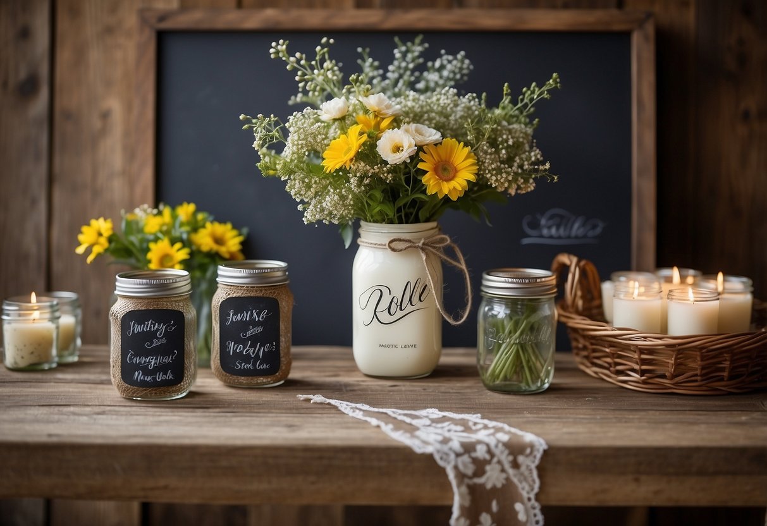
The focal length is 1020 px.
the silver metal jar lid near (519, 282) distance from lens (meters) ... 1.10
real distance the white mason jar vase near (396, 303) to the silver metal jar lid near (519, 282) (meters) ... 0.14
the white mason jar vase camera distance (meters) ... 1.16
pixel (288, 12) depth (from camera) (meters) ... 1.32
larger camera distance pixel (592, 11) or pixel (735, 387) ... pixel (592, 11)
